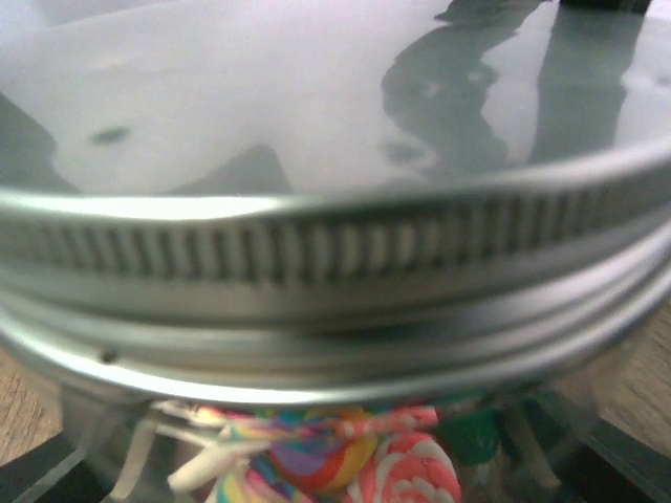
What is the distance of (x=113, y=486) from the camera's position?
0.052 metres

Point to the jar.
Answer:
(95, 445)

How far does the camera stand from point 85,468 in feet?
0.178

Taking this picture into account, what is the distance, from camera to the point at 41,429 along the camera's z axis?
0.113 meters

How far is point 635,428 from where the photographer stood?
11.0 cm

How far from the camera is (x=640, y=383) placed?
0.120 meters

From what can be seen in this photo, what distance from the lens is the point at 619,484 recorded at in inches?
2.00

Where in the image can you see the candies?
[360, 462]
